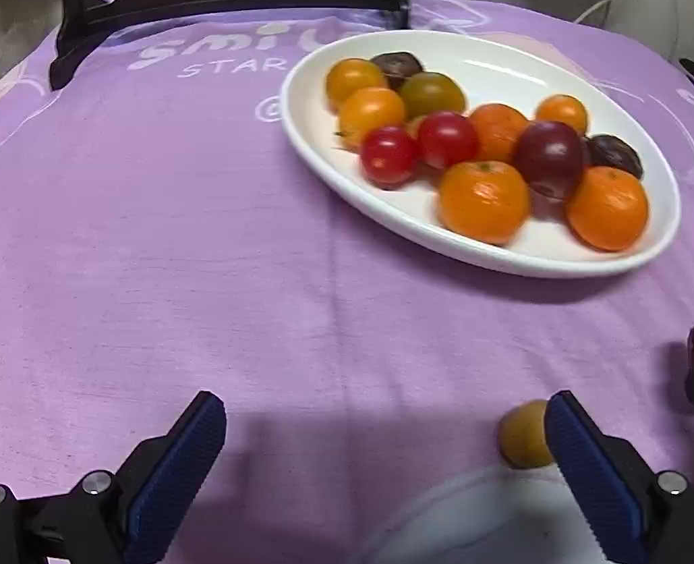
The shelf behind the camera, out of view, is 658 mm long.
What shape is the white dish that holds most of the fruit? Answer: The white dish is oval.
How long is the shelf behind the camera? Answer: The shelf behind the camera is 658 mm long.
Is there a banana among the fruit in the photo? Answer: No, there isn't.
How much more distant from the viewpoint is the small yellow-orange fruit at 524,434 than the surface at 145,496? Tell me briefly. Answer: Roughly 5.8cm.
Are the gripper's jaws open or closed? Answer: The gripper's jaws are open.
